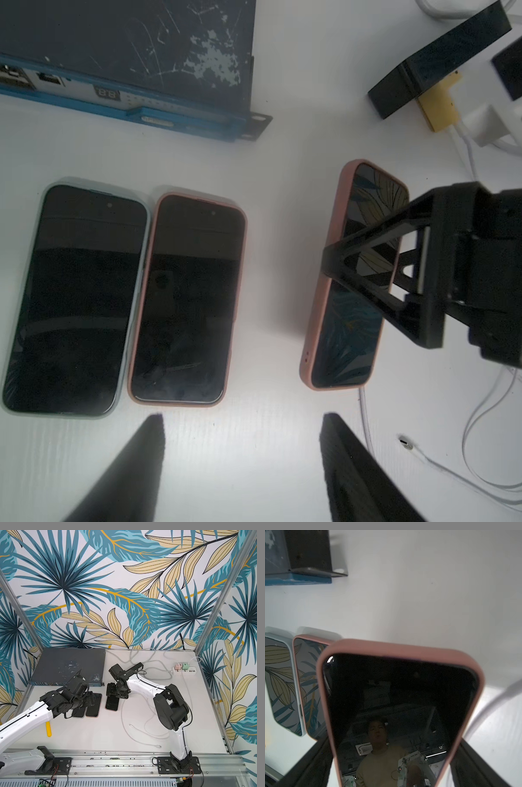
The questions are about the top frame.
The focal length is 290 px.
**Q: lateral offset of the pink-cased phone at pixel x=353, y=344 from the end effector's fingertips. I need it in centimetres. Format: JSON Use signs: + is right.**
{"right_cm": 7.9}

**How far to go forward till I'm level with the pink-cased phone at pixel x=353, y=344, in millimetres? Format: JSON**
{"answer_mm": 95}

